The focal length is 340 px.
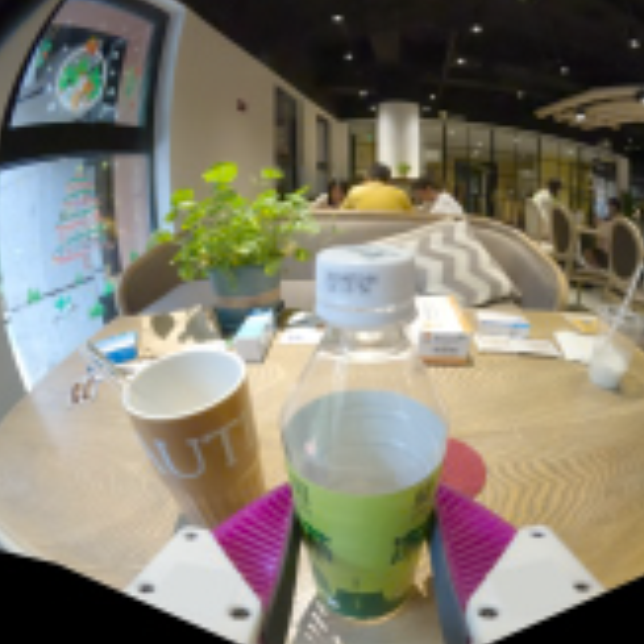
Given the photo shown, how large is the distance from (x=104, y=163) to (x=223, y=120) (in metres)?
1.178

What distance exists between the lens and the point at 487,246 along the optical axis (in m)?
1.373

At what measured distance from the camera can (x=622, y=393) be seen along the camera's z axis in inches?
13.61

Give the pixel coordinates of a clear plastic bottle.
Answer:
(365, 444)

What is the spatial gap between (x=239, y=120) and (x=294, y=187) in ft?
6.343

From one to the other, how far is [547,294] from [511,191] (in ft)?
17.472

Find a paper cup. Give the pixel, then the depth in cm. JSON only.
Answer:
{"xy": [195, 424], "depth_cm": 18.1}

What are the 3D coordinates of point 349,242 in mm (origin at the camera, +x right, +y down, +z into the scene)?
(117, -356, 1520)

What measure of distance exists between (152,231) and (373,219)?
1243 mm

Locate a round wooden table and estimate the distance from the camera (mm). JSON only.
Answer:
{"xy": [594, 464], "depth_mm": 245}

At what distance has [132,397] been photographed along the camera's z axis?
204mm

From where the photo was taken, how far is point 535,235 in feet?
10.849

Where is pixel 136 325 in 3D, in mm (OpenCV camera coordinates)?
(-420, 1, 696)

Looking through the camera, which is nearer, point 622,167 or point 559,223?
point 559,223

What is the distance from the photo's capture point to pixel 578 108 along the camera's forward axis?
3.363 metres

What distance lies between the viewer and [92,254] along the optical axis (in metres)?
1.315

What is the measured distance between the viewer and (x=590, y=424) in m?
0.303

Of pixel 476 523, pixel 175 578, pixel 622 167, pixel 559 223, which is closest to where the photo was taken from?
pixel 175 578

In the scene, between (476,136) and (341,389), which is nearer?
(341,389)

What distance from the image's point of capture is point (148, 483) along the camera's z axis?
10.99 inches
